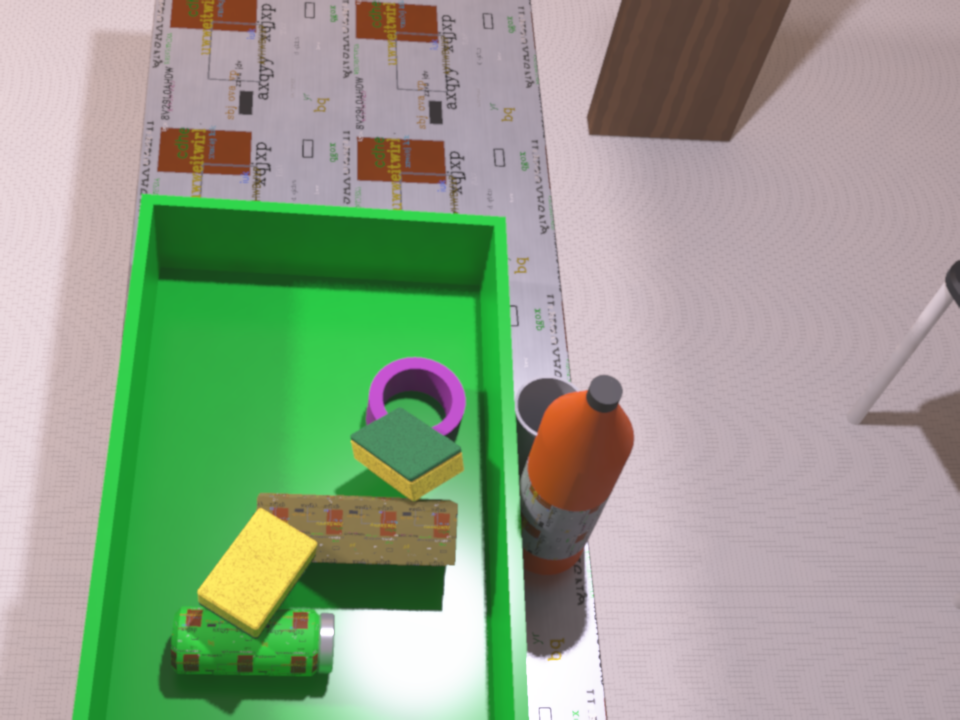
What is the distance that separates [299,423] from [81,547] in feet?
2.800

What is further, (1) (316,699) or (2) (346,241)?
(2) (346,241)

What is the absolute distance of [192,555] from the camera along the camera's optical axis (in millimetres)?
1382

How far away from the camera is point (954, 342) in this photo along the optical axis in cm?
263.5

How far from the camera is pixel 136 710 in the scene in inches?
50.84

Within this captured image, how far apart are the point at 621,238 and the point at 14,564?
1.270 metres

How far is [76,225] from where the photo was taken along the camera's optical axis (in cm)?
249.8

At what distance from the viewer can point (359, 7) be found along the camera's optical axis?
183.0 cm

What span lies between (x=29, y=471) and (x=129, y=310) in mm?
952

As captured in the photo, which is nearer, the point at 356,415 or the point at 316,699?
the point at 316,699

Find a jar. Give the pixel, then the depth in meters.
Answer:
(242, 654), 1.278 meters

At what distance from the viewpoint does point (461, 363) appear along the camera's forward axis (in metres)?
1.548

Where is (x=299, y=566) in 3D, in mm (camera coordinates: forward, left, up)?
(1272, 170, -194)

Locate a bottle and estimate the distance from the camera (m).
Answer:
[572,474], 1.237 m

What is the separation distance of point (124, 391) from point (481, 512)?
0.394 m

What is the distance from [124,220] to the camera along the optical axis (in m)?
2.519

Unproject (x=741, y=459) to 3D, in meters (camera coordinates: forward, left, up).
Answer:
(2.428, -0.469, -0.178)

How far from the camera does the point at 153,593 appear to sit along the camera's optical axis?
53.34 inches

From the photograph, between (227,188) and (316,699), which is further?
(227,188)
